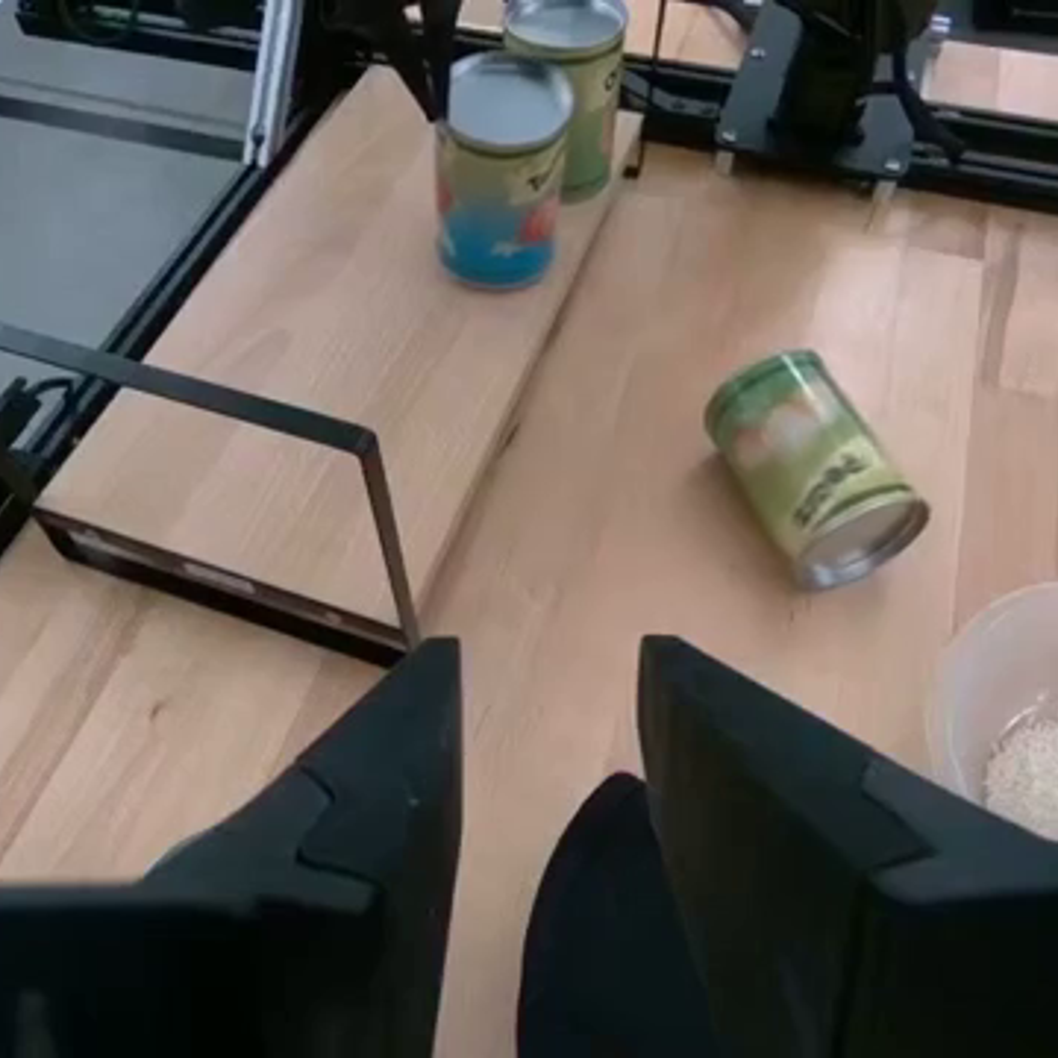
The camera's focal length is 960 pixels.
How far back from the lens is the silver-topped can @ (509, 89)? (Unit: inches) The camera is 18.3 in from the silver-topped can @ (509, 89).
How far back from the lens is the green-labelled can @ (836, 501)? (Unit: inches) The camera is 16.6 in from the green-labelled can @ (836, 501).
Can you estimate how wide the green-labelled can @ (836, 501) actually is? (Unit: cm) 6.2 cm, roughly.
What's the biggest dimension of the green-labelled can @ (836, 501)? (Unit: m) Roughly 0.116 m at its longest.
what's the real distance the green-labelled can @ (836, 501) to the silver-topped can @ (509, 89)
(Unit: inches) The distance is about 9.9 in.
